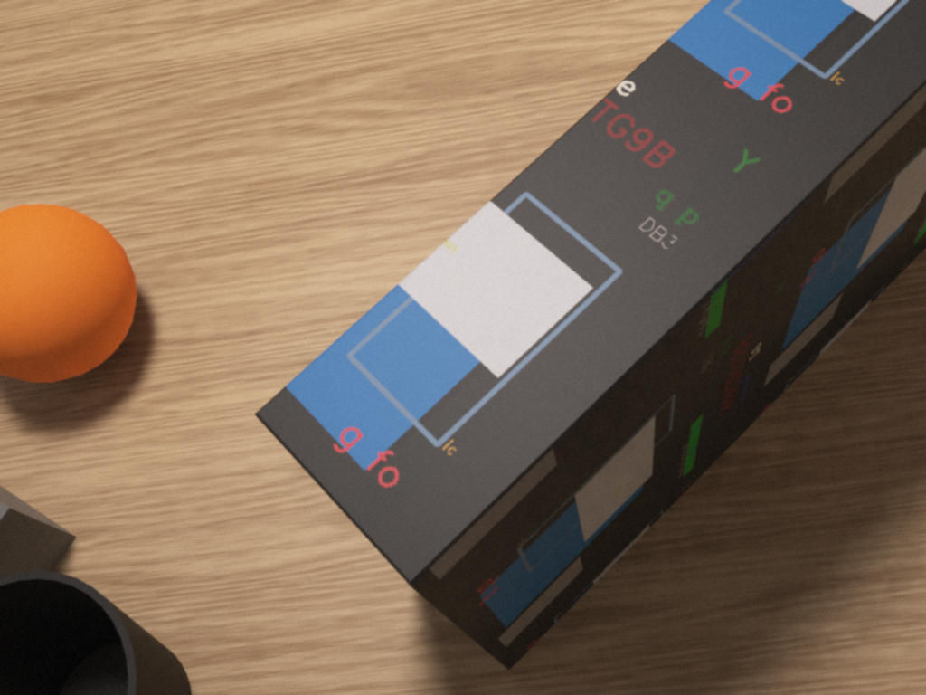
Prompt: Which one's further back, pixel 55,527 or pixel 870,146?
Response: pixel 55,527

Prompt: Given pixel 618,212 and pixel 118,676, return the one farther from the camera.
Response: pixel 118,676

Prompt: How far away from the viewer does pixel 184,614 sit in meters? Round it.
Response: 0.45

Prompt: Out of pixel 183,480 and pixel 812,298, which is closer in?
Response: pixel 812,298

Prompt: Report the point-to-point distance between pixel 118,676 and pixel 183,480. In meters, please. Round it.
Response: 0.09

Prompt: Can you measure pixel 618,212 to pixel 812,298 in meters? Round it.
Response: 0.12

